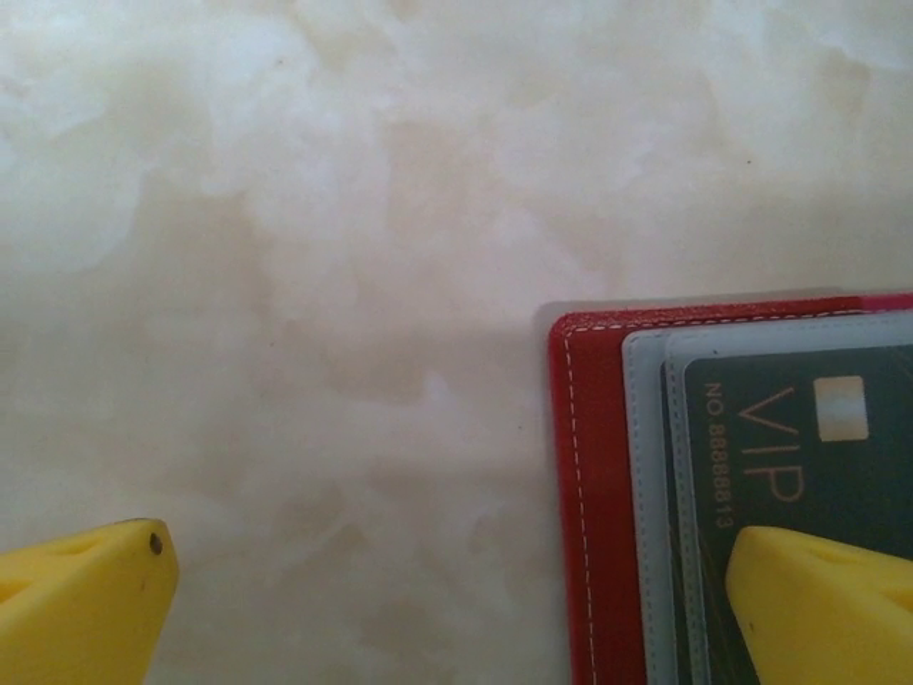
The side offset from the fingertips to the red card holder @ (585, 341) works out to 0.9 inches to the right.
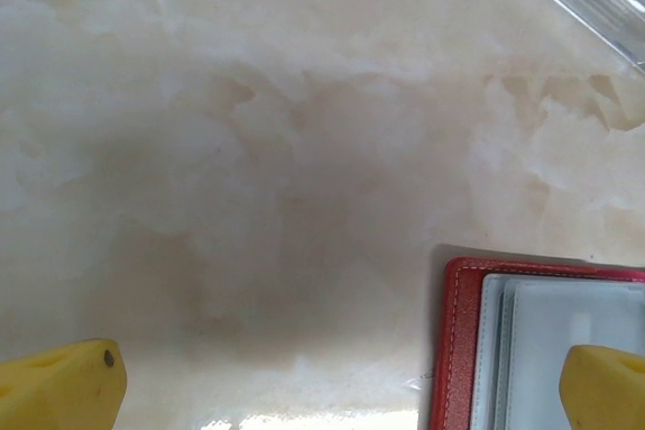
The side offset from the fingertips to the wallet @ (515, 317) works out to 2.2 inches to the right.
